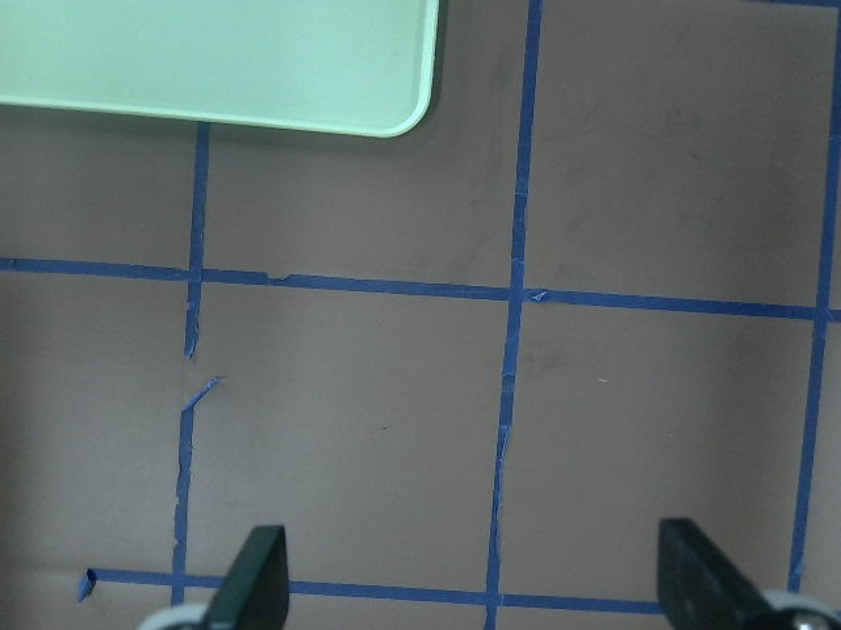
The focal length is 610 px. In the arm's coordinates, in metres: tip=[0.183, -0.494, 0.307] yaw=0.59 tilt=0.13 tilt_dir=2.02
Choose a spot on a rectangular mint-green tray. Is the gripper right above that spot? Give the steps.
Rectangular mint-green tray: at (343, 66)
Spot straight below the gripper: (436, 402)
Error right in the image ≈ -0.065 m
Error up in the image ≈ 0.254 m
Image right, in the arm's axes = (cos(yaw), sin(yaw)) = (cos(0.59), sin(0.59)) = (0.831, 0.556)
Image up, in the arm's axes = (-sin(yaw), cos(yaw)) = (-0.556, 0.831)
Move = error right × image right + error up × image up = -0.065 × (0.831, 0.556) + 0.254 × (-0.556, 0.831) = (-0.195, 0.175) m
New position = tip + move = (0.183, -0.494) + (-0.195, 0.175) = (-0.012, -0.319) m
Length of the move = √((-0.195)² + 0.175²) = 0.262 m
Lined up (within 0.02 m)? 0.262 ≥ 0.02, so no
